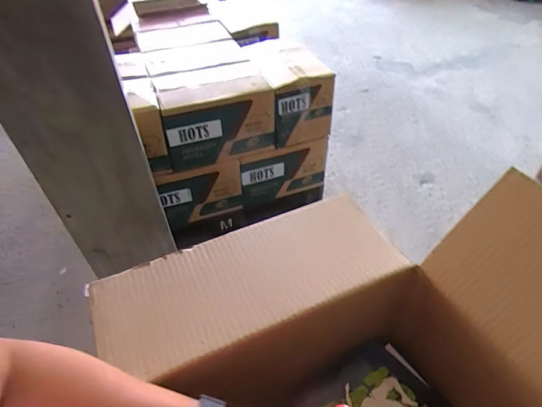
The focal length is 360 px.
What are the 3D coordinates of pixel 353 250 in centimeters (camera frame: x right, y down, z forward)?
(11.6, 6.7, 51.1)

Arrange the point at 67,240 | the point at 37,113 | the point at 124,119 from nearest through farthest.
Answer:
the point at 37,113
the point at 124,119
the point at 67,240

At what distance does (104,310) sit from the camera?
462 mm

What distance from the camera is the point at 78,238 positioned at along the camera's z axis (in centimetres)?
114.6

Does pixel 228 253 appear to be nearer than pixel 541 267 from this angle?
No

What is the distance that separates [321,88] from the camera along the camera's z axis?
1479mm

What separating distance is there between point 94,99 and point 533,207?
0.881m

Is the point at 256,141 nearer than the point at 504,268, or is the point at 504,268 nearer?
the point at 504,268

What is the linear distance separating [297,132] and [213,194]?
46.8 cm

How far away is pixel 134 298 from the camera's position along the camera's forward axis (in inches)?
18.82

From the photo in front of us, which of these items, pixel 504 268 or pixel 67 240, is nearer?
pixel 504 268

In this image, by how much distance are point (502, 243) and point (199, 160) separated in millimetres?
1233

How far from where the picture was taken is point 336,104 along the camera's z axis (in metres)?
2.624

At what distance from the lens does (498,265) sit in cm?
42.3

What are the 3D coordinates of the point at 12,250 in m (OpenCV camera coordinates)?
(-1.246, 0.226, 1.753)

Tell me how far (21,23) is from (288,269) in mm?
680

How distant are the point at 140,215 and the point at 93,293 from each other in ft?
2.401

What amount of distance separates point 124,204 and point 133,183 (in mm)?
77

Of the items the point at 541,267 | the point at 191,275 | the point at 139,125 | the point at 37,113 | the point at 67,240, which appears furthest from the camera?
the point at 67,240

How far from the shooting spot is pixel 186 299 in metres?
0.478

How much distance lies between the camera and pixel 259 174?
65.75 inches

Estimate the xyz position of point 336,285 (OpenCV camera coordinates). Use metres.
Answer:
(0.085, 0.107, 0.474)

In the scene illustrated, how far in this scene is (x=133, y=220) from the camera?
1180 millimetres
